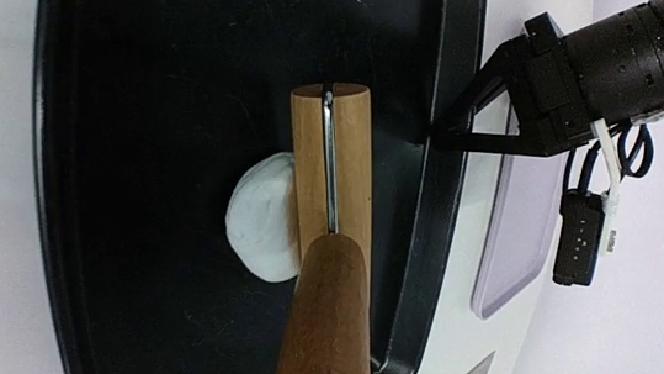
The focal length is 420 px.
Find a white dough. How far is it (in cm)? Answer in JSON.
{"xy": [261, 225], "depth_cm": 17.5}
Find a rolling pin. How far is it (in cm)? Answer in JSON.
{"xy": [324, 356], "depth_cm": 9.0}
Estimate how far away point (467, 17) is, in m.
0.247
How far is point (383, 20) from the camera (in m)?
0.218
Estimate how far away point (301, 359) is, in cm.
9.1
